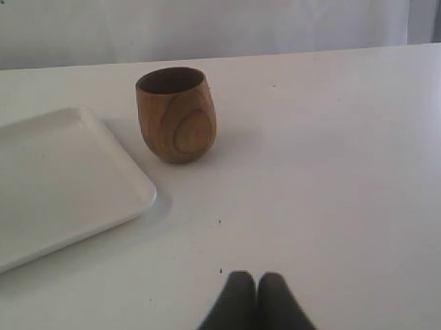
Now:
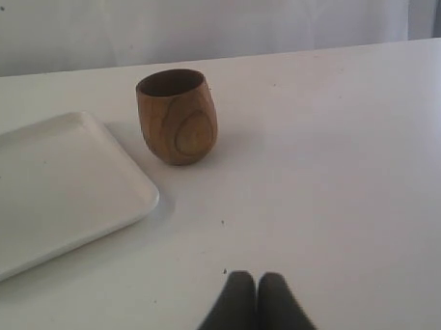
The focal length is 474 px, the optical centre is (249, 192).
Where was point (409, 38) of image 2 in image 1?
[409, 42]
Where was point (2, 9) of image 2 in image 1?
[2, 2]
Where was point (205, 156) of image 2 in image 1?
[203, 155]
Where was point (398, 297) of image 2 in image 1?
[394, 300]
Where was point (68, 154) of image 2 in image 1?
[65, 150]
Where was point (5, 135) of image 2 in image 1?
[3, 129]
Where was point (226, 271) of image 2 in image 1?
[222, 270]
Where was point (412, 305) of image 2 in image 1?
[408, 308]
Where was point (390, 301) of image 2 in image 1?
[386, 304]
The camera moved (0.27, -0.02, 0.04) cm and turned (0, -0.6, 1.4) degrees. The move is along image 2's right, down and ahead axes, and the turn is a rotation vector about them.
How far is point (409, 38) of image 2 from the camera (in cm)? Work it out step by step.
Same point in image 1: (409, 42)
Lens distortion: small
Corrected for the turn = (409, 42) rotated by (0, 0.6, -1.4) degrees = (411, 38)
Shift in x = 411 - 409 = 2 px, too small to triangulate
Estimated depth ≈ 86.5 cm
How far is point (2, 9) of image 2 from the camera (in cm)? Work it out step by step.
Same point in image 1: (2, 2)
Lens distortion: small
Corrected for the turn = (2, 2) rotated by (0, 0.6, -1.4) degrees = (4, 9)
Shift in x = 4 - 2 = 2 px, too small to triangulate
Estimated depth ≈ 75.8 cm
